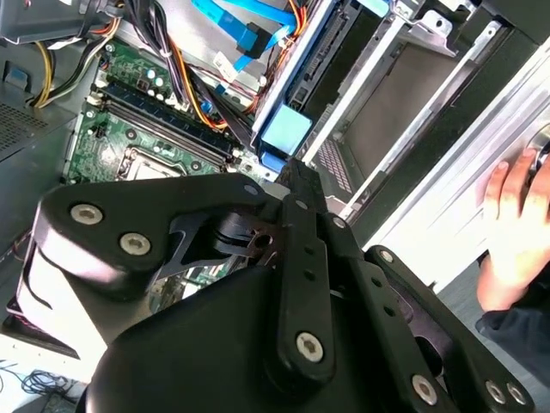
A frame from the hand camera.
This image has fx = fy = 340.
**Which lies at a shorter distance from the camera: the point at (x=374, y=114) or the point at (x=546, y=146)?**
point at (x=374, y=114)

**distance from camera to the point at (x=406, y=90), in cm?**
27.2

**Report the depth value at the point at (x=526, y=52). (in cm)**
17.2

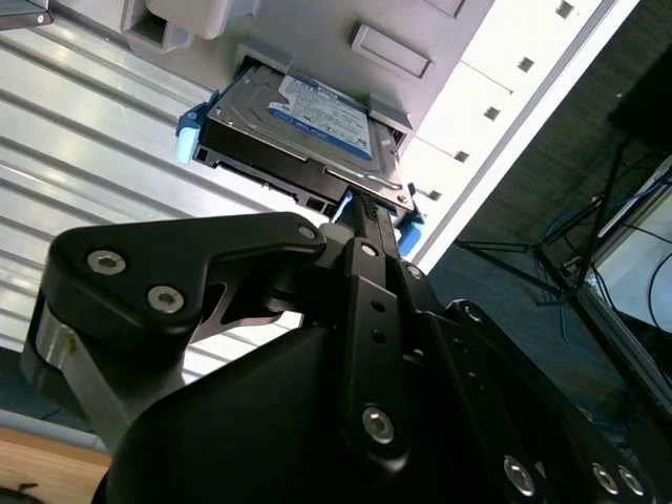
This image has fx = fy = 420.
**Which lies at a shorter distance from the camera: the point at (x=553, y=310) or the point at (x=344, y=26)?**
point at (x=344, y=26)

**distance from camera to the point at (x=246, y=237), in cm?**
10.3

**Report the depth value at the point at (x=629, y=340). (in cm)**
99.2

